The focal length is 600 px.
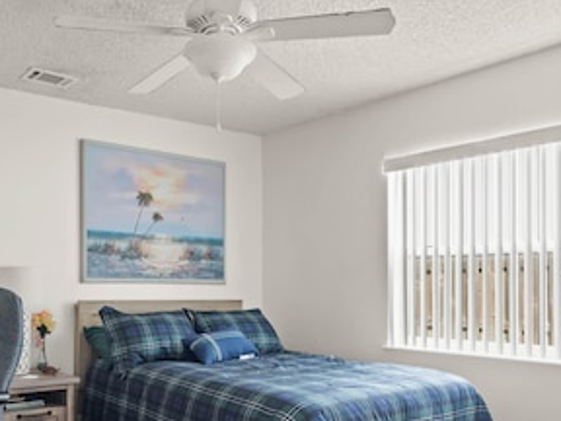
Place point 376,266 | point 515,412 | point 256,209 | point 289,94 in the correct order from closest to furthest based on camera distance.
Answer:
point 289,94
point 515,412
point 376,266
point 256,209

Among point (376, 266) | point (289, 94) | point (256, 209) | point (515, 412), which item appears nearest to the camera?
point (289, 94)

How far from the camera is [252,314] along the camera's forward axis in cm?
442

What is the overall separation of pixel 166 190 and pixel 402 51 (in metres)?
1.85

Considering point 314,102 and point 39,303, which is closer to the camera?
point 39,303

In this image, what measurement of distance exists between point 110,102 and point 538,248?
2771 mm

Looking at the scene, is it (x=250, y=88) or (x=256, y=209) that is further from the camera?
(x=256, y=209)

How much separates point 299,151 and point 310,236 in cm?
69

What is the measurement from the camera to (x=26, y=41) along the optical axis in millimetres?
3043

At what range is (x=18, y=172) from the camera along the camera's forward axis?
12.1ft

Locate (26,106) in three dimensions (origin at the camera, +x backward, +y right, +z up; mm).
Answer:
(-3771, -1656, 686)

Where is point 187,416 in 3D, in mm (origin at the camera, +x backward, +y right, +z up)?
(-2900, -464, -1039)

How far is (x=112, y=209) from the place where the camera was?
409cm

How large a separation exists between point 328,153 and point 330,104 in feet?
1.30

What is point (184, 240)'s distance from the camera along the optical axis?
4497 millimetres

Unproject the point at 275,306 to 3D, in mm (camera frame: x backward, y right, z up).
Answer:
(-4938, -54, -798)

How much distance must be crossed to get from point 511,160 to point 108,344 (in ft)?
8.55

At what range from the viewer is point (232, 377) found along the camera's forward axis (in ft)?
10.2

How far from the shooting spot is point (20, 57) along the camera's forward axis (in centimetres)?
323

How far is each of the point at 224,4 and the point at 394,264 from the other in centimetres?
250

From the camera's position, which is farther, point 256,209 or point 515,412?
point 256,209

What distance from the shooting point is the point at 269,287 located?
500 centimetres

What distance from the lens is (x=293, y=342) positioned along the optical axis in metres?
4.77
